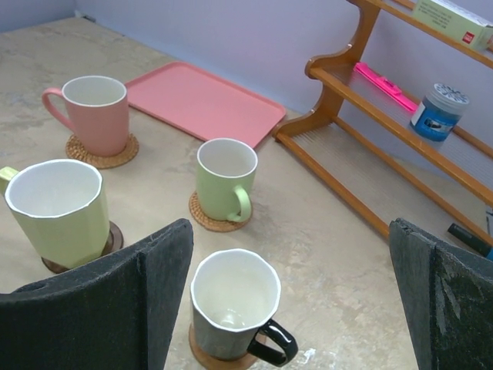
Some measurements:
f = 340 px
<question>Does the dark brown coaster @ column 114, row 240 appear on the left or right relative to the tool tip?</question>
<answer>left</answer>
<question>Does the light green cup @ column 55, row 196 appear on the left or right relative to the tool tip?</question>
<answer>left</answer>
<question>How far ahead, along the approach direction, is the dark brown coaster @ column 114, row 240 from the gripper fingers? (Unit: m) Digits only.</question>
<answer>0.139</answer>
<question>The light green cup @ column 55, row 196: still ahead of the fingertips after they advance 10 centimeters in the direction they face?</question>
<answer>yes</answer>
